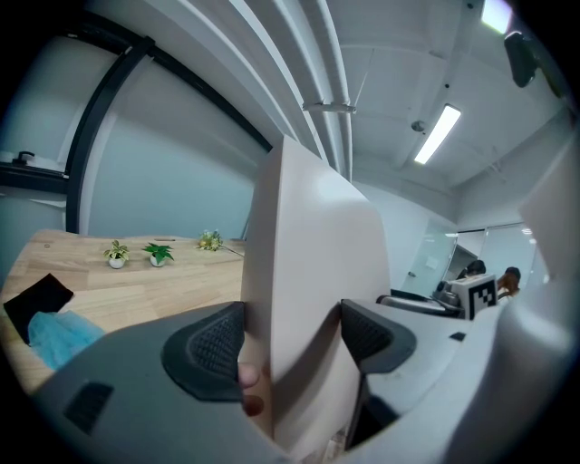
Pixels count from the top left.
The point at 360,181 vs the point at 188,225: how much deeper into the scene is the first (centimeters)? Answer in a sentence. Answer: I'd say 187.3 cm.
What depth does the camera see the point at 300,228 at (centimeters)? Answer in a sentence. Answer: It's roughly 8.7 cm from the lens.
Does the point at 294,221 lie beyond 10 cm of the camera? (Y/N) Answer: N.
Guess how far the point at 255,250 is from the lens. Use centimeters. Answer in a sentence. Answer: It's roughly 8.9 cm from the lens.
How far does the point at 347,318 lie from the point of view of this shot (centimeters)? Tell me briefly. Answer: Approximately 7.6 cm.
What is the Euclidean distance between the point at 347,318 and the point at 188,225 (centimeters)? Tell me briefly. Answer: About 135.0 cm.
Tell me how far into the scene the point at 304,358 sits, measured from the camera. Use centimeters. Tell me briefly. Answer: Close to 6.6 cm.
